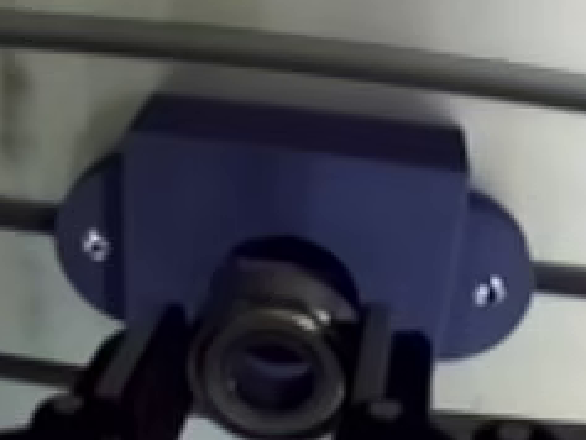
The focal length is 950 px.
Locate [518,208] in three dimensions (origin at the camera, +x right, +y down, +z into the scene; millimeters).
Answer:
(55, -3, 227)

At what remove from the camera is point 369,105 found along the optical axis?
21.9 cm

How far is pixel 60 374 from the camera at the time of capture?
0.888 ft

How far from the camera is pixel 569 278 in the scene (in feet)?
0.79

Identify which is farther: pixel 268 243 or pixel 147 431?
pixel 268 243

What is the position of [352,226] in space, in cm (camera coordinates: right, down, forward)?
(1.3, 0.1, 20.6)

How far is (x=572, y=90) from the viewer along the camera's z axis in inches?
8.57

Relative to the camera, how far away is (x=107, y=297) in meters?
0.24

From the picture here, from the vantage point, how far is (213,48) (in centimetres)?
22.2

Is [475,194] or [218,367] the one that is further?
[475,194]

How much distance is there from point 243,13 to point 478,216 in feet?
0.23

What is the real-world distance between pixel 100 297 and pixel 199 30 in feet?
0.23

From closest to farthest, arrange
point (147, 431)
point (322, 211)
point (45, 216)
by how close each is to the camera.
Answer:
1. point (147, 431)
2. point (322, 211)
3. point (45, 216)

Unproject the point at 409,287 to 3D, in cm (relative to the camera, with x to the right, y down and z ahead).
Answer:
(2.6, 1.5, 21.0)

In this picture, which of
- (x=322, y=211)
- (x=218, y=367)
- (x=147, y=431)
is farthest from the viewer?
(x=322, y=211)

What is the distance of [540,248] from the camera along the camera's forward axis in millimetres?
231

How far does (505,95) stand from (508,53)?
0.01 m

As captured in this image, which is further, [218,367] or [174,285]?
[174,285]

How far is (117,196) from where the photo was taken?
0.23m

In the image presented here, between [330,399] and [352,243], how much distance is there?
4.3cm

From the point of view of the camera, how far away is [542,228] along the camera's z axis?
0.748 feet

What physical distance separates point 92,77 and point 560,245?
0.12 m

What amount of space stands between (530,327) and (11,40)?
152 millimetres
